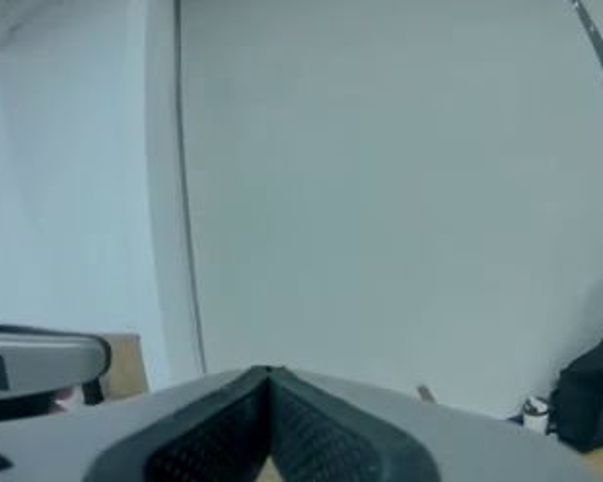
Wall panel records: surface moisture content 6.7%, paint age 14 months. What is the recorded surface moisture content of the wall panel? 6.7%
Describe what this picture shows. A gripper's dark jaws point over a pale surface toward a large, plain wall, with a grey device at the left and a white cylindrical item beside a black object at the lower right.
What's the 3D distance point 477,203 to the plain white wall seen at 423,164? 21.8 cm
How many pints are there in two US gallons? 16 pints
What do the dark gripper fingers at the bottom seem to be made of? They look like black plastic or rubber.
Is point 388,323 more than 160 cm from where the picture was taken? no
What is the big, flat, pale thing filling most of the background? A wall
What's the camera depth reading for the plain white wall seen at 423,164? 90.3 cm
